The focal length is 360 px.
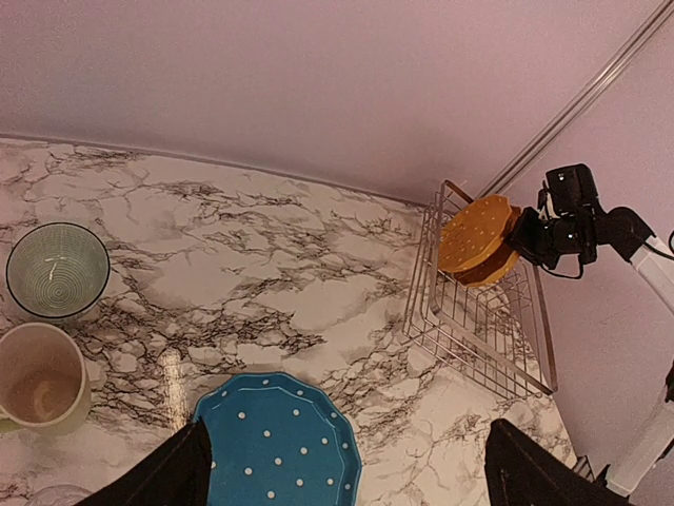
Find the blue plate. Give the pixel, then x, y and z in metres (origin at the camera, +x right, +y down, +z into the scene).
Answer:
(276, 443), at (-0.071, 0.194, 0.339)

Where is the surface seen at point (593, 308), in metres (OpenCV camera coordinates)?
(0.569, 0.110, 0.669)

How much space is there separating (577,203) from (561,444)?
537mm

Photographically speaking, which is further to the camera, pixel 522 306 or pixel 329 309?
pixel 522 306

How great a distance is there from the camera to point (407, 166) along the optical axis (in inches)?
29.54

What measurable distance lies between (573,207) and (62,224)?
2.079ft

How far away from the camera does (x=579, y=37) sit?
0.535 metres

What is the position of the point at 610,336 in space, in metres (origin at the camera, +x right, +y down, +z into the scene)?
(0.594, 0.171, 0.626)

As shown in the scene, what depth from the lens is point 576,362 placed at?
68.6 centimetres

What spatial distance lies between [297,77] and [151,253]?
33.9cm

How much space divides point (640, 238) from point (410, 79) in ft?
1.466

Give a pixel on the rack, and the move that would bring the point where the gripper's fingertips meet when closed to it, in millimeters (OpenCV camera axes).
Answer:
[484,316], offset (303, 69, 626)

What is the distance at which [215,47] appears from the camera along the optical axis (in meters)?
0.416

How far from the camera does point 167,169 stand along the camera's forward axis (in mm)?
495

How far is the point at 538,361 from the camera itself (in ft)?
2.418

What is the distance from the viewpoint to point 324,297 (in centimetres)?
51.3

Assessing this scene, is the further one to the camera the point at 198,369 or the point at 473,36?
the point at 473,36

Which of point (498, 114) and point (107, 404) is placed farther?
point (498, 114)

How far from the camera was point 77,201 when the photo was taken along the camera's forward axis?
37.7 cm
